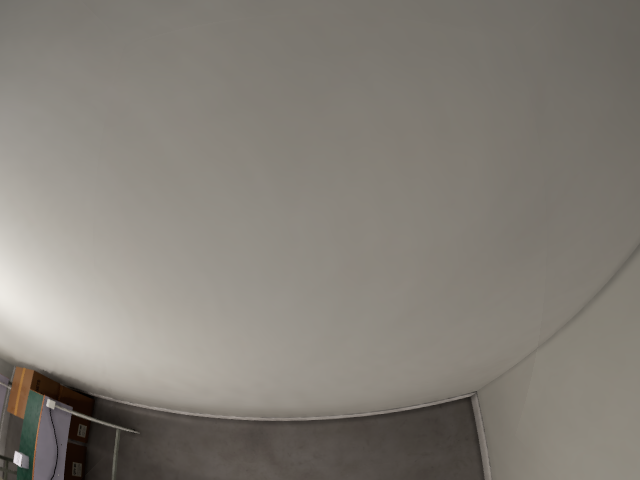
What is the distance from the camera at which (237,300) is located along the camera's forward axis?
1.386 feet

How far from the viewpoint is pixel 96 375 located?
1.018 meters

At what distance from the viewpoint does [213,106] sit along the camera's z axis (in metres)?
0.201

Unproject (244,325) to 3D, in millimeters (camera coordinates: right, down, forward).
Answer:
(-136, 153, 491)

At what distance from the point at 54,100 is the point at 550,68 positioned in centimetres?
45.3

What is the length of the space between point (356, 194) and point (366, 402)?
1254 mm

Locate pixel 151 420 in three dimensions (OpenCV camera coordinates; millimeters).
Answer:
(-1308, 1401, 1666)

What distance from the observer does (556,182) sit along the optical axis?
264 mm

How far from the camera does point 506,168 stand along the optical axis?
253 millimetres

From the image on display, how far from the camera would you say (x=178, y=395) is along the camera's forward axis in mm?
1118

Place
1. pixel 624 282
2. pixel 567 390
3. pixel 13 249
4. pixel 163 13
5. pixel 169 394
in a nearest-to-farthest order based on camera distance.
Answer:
pixel 163 13, pixel 13 249, pixel 624 282, pixel 567 390, pixel 169 394

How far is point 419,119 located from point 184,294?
396 mm

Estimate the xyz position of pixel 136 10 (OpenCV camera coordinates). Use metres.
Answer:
(-0.132, -0.166, 0.131)

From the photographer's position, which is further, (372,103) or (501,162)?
(501,162)

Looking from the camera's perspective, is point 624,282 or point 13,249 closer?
point 13,249

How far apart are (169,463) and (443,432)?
6.234 ft

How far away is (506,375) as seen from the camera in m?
1.101

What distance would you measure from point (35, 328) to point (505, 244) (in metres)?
1.294

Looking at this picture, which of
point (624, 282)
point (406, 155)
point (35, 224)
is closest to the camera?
point (406, 155)

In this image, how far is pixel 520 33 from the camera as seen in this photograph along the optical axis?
0.488ft

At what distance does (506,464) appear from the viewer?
37.37 inches

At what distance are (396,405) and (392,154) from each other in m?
1.585
